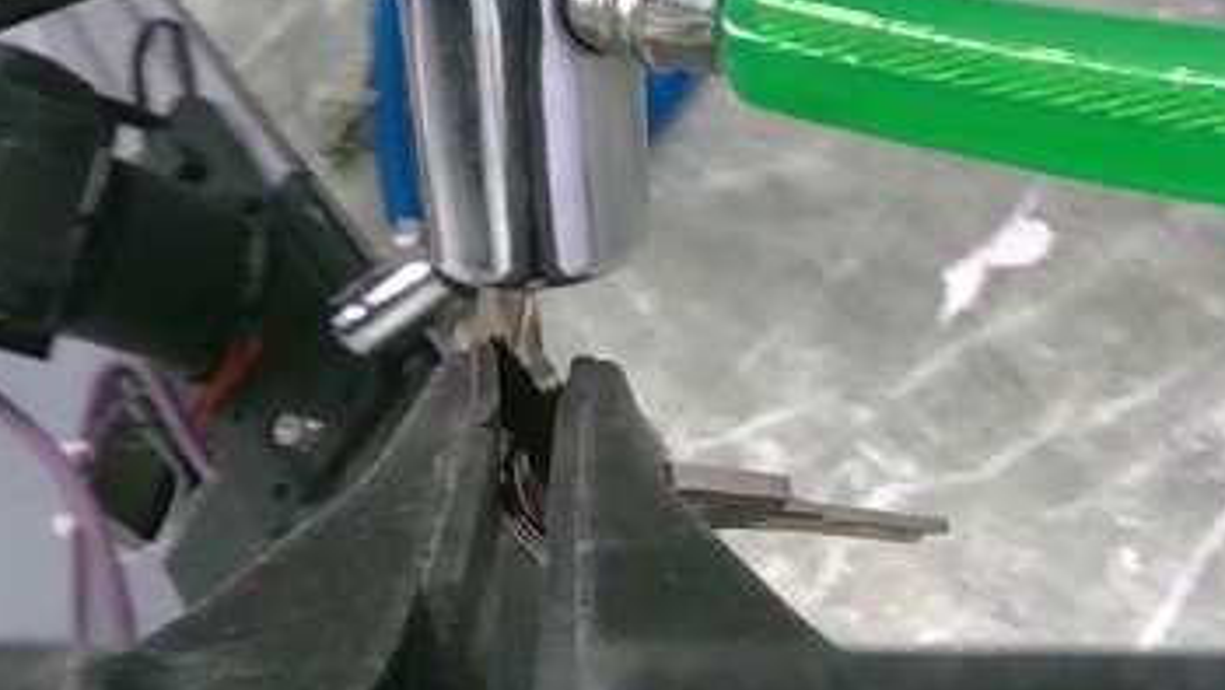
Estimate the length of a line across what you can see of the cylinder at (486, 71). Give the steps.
Actual size ~ 1.8 cm
Edge pixels: (411, 79), (610, 58)
Size in the image = sqrt((610 - 411)**2 + (79 - 58)**2) = 200 px
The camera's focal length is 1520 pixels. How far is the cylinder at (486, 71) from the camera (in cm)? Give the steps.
Distance = focal length * actual size / size in the image = 1520 * 1.8 / 200 = 13.7 cm
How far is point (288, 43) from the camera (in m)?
0.58
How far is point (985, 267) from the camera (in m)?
0.35
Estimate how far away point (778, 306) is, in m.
0.39
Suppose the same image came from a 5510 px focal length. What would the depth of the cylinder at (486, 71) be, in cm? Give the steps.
Distance = focal length * actual size / size in the image = 5510 * 1.8 / 200 = 49.6 cm
